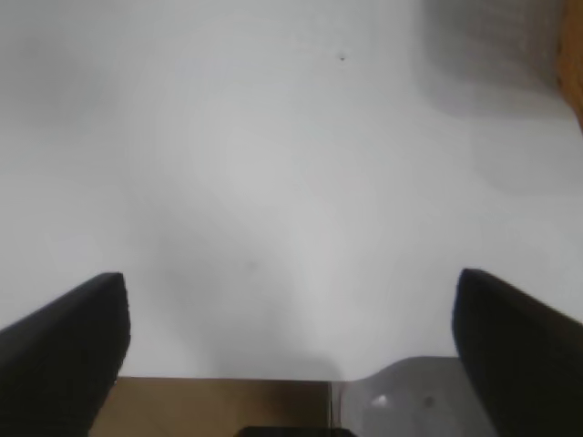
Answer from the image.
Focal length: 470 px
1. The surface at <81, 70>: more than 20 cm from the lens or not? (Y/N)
Y
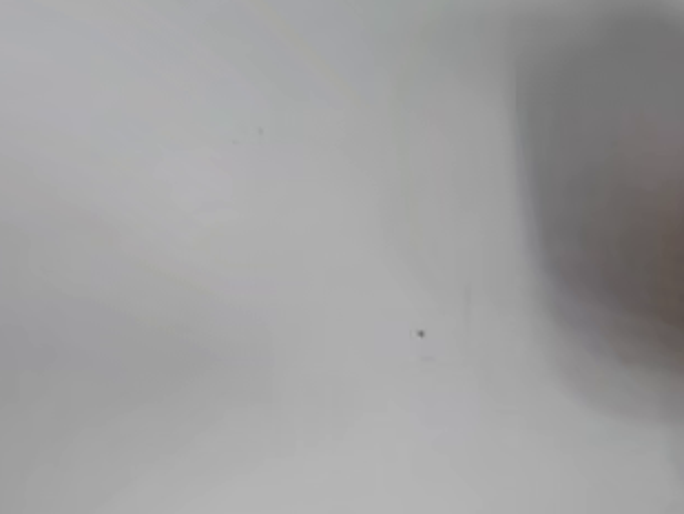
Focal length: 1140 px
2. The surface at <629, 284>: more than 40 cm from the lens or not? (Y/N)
Y
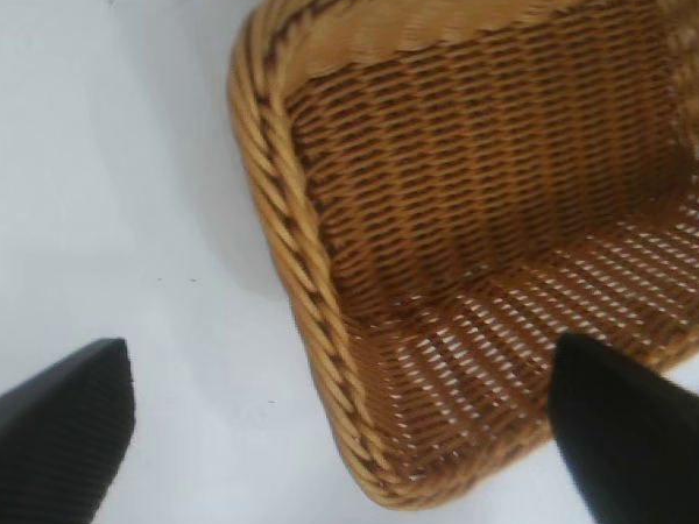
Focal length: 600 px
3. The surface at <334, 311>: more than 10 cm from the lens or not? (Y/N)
Y
